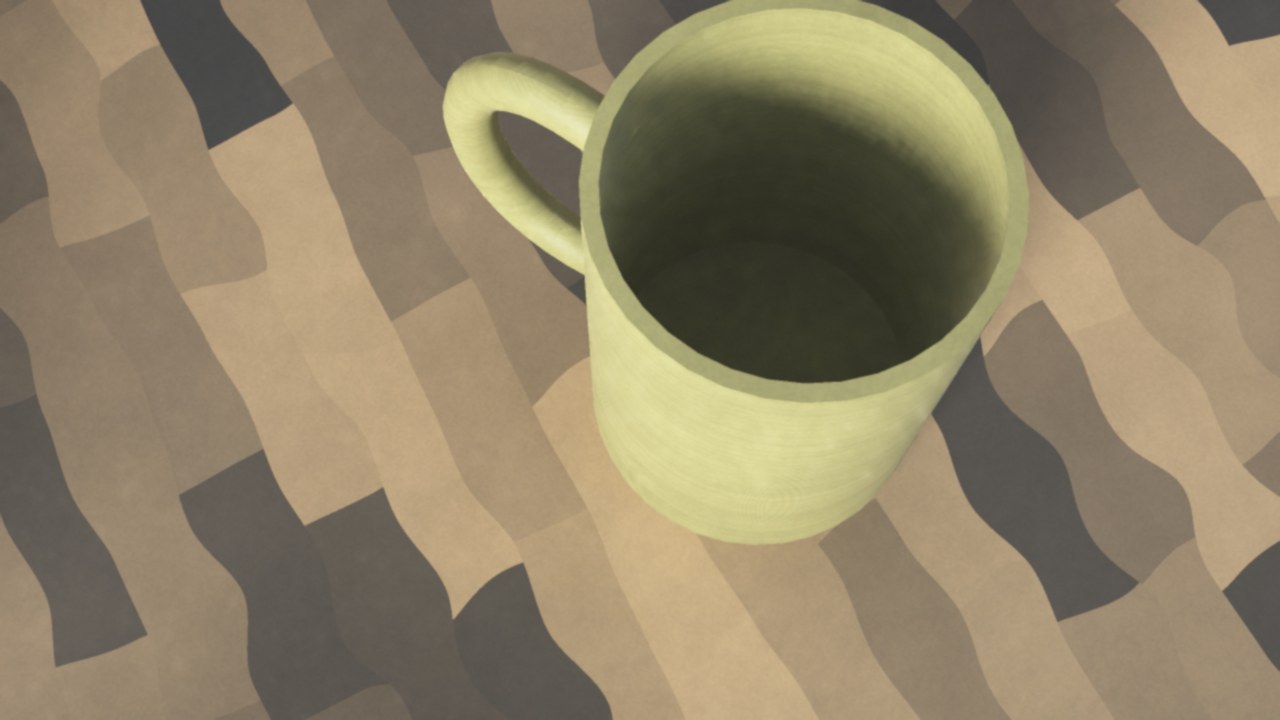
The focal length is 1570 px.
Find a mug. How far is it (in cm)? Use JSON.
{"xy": [766, 247], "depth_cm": 34.2}
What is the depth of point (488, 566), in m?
0.32
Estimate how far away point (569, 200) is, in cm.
34.9
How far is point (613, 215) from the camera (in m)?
0.28
